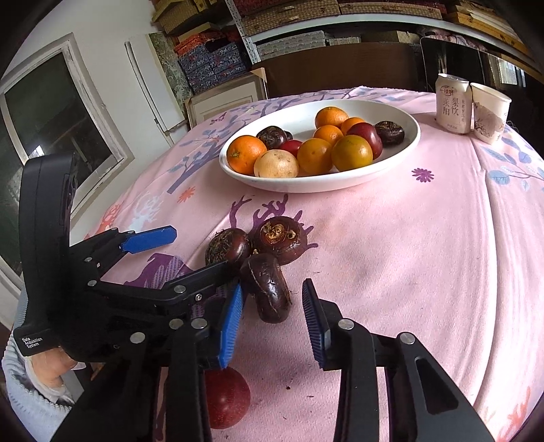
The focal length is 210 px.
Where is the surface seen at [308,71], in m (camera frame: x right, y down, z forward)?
(0.185, -0.838, 0.853)

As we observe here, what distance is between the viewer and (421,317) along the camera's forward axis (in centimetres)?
9.5

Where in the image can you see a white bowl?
(401,150)

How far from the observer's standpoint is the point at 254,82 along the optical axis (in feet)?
3.15

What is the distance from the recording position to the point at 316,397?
0.09 metres

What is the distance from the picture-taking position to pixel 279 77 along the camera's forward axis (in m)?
0.93

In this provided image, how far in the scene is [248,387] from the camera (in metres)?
0.09

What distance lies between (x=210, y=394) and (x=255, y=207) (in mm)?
169

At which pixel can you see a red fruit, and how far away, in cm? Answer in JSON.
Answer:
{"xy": [226, 401], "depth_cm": 7.4}

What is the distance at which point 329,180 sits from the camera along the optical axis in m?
0.15

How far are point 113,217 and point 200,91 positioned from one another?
4.562 feet

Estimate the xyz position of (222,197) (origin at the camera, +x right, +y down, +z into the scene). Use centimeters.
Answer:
(-6.1, -4.0, 24.2)

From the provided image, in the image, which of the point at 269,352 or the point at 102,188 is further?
the point at 102,188

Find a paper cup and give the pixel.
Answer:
[490,112]

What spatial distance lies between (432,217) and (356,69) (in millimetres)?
1028

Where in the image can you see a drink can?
(454, 102)

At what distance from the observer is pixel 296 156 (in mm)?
207

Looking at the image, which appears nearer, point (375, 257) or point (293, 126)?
point (375, 257)

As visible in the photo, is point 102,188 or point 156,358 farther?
point 102,188

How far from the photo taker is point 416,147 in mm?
201

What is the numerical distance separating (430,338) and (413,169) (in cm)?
16.8
